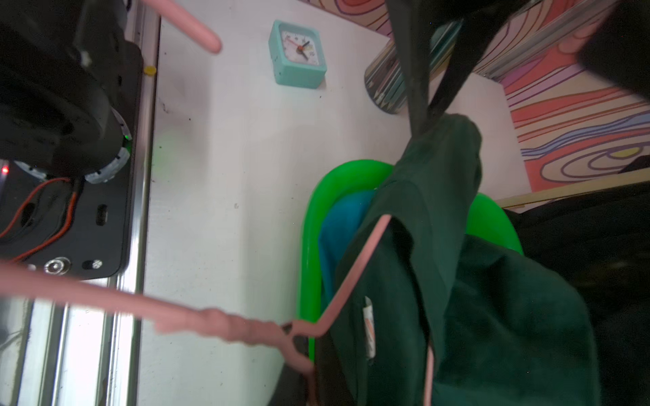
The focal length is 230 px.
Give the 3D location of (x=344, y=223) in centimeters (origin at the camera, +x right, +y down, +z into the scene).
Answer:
(2.2, 1.4, 16.6)

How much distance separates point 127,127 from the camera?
20.2 centimetres

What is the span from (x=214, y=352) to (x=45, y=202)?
0.552 ft

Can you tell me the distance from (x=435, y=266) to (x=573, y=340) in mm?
80

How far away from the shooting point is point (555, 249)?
0.922ft

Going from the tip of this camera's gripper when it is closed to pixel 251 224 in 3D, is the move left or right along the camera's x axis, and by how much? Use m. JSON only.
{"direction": "left", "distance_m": 0.066}

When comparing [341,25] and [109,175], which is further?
[341,25]

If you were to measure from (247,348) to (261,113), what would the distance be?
232 millimetres

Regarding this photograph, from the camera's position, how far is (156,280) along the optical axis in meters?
0.19

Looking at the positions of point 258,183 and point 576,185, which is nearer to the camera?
point 258,183

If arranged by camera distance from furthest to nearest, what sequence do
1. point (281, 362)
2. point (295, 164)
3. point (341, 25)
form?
point (341, 25)
point (295, 164)
point (281, 362)

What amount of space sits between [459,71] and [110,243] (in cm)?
26.4

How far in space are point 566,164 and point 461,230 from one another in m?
0.55

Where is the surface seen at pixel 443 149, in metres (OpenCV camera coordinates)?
(0.094, -0.036, 0.165)

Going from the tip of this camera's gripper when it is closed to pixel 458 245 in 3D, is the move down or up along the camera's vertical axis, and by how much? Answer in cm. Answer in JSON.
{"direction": "up", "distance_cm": 2.2}

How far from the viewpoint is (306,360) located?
7.0 centimetres

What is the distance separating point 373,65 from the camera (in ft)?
1.11

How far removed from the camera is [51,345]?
159 mm

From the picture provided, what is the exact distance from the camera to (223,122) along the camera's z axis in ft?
0.81

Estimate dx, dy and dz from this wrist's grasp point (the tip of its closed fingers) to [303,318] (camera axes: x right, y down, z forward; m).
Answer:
(-0.007, 0.016, 0.045)

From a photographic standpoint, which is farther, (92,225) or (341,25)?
(341,25)

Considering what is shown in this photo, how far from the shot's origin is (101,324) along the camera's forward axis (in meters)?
0.17

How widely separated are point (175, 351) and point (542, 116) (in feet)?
2.57

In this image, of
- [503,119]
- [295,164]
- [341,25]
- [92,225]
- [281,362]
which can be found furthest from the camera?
[503,119]

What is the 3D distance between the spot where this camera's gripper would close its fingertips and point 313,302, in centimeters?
4.8

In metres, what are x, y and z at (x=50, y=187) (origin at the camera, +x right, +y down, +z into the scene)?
(-0.196, -0.011, 0.169)

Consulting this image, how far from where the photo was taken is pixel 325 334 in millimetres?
80
